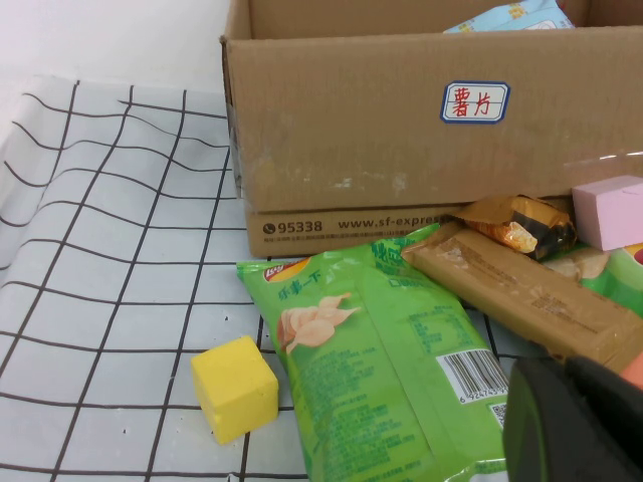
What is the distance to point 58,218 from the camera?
0.46 m

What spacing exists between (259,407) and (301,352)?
37 mm

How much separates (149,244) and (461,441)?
278 millimetres

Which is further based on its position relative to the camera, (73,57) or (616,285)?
(73,57)

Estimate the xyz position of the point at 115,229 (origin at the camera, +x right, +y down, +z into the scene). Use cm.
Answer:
(-15.3, -1.5, 46.0)

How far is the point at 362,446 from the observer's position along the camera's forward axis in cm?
27.4

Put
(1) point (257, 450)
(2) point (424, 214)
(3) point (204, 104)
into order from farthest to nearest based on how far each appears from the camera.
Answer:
(3) point (204, 104), (2) point (424, 214), (1) point (257, 450)

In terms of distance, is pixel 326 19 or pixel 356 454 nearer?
pixel 356 454

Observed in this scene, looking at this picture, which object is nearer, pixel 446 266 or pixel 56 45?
pixel 446 266

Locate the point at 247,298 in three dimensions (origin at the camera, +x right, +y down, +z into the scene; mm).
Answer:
(-47, 34, 409)

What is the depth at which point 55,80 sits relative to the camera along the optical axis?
0.57 metres

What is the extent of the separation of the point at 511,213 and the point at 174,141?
31.2 centimetres

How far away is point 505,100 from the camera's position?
0.36m

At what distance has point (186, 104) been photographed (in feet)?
1.93

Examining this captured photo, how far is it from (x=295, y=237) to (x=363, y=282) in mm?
73

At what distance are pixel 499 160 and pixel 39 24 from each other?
42.4 centimetres

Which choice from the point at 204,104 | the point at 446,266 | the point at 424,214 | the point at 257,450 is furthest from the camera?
the point at 204,104

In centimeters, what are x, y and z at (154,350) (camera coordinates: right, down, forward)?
(-10.0, 6.3, 37.5)

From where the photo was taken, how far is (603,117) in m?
0.37

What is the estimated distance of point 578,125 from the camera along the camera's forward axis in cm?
37.3

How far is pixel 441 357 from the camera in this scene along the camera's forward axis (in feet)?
1.01

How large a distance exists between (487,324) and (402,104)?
0.471 ft

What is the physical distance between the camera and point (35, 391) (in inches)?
13.79
